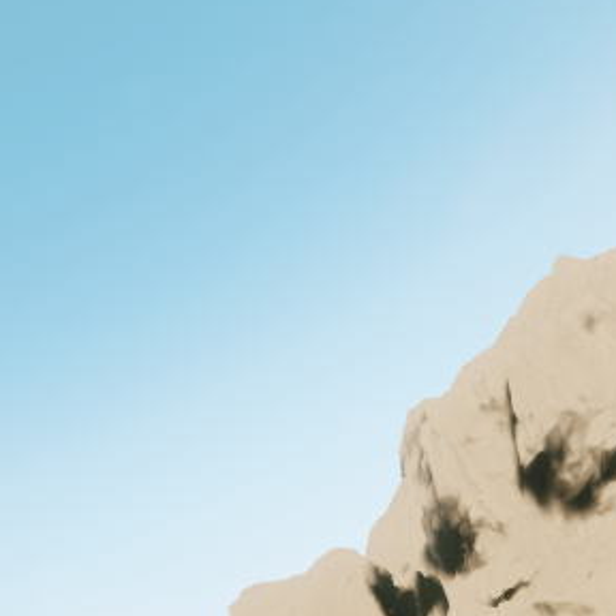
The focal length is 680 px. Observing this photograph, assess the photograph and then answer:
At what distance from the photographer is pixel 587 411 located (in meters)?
68.3

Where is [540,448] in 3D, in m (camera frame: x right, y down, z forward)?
(21.69, 13.95, 65.95)

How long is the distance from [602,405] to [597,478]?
7558 mm

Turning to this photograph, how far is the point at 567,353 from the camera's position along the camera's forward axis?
70052 mm

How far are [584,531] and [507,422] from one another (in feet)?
46.2

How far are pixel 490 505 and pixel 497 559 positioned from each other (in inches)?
211

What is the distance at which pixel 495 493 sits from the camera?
67.2 m

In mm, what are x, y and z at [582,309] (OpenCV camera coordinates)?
(27236, 1245, 73755)

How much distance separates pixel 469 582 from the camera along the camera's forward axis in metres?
67.9

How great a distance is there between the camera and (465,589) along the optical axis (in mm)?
67980

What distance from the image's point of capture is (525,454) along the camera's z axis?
66364 mm

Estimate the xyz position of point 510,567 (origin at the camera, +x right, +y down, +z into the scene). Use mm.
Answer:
(19195, 25215, 63821)

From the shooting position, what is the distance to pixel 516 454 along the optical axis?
222 ft

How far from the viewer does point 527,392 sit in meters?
66.7

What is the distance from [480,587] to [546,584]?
20.0 ft

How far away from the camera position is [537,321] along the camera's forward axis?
8431 cm

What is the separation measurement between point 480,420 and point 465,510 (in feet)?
29.8
